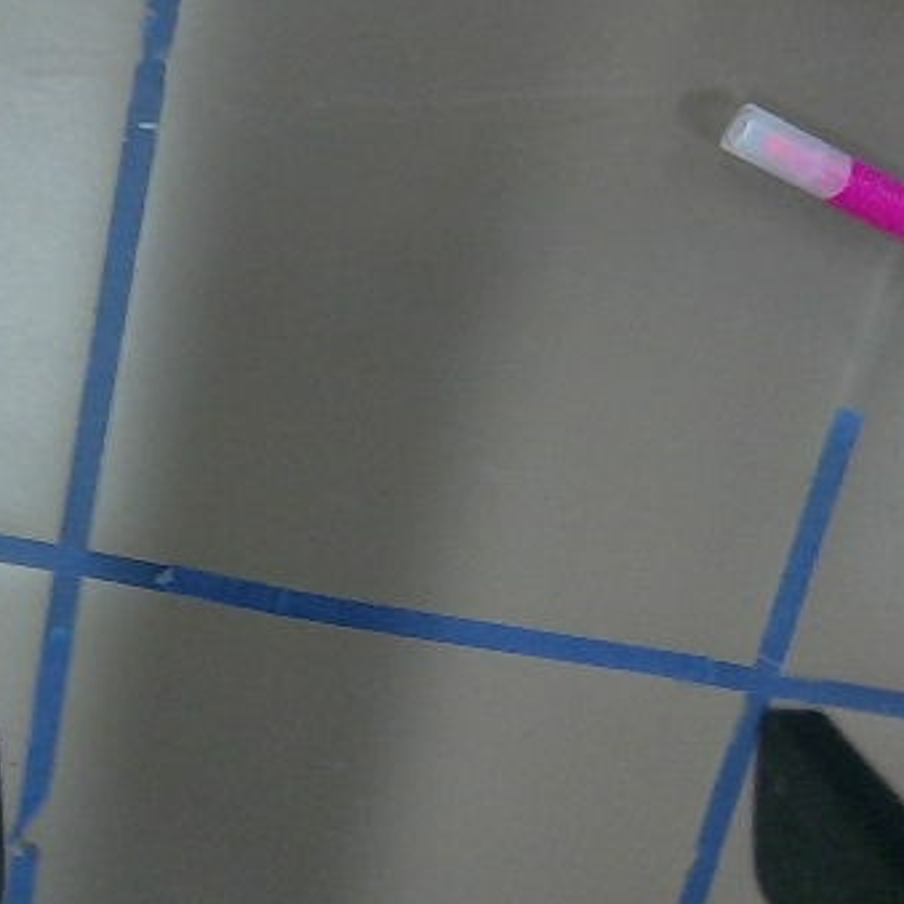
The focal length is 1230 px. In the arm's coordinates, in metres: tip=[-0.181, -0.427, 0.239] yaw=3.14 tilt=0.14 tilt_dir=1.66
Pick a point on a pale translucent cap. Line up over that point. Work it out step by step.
Pale translucent cap: at (796, 158)
Spot straight below the gripper: (302, 295)
Gap right in the picture ≈ 0.153 m
Gap up in the picture ≈ 0.043 m
Picture right, in the arm's axes = (cos(yaw), sin(yaw)) = (cos(3.14), sin(3.14)) = (-1.000, 0.002)
Picture up, in the arm's axes = (-sin(yaw), cos(yaw)) = (-0.002, -1.000)
Move = gap right × picture right + gap up × picture up = 0.153 × (-1.000, 0.002) + 0.043 × (-0.002, -1.000) = (-0.153, -0.043) m
Target = tip + move = (-0.181, -0.427) + (-0.153, -0.043) = (-0.334, -0.470) m
Distance to move = √((-0.153)² + (-0.043)²) = 0.159 m
Lined up before the move (within 0.02 m)? 0.159 ≥ 0.02, so no
